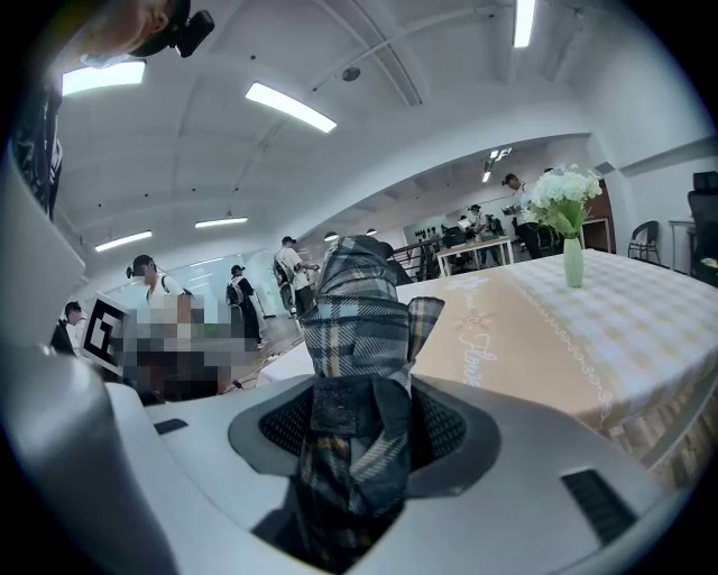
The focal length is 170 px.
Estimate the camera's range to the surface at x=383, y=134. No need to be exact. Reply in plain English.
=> The camera is separated from the surface at x=383, y=134 by 2.4 m.
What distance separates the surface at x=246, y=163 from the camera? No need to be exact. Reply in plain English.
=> The depth of the surface at x=246, y=163 is 2.6 m.
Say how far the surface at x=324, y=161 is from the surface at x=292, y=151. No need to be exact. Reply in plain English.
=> The segment joining the surface at x=324, y=161 and the surface at x=292, y=151 has a length of 0.7 m.
